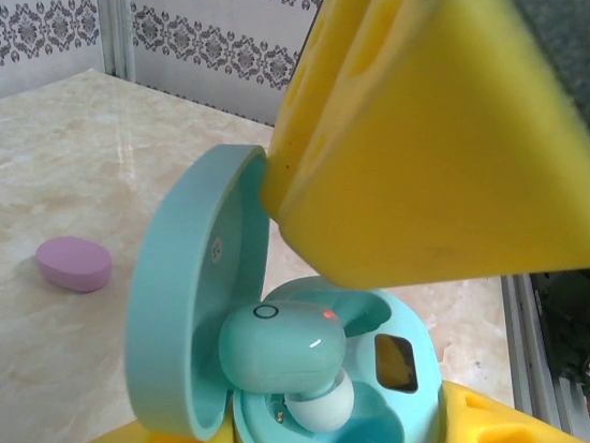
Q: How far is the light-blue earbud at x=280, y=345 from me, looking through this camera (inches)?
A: 2.9 inches.
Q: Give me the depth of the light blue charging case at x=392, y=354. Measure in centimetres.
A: 9.0 centimetres.
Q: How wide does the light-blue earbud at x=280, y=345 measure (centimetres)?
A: 2.1 centimetres.
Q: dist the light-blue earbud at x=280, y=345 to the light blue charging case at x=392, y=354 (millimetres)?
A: 28 millimetres.
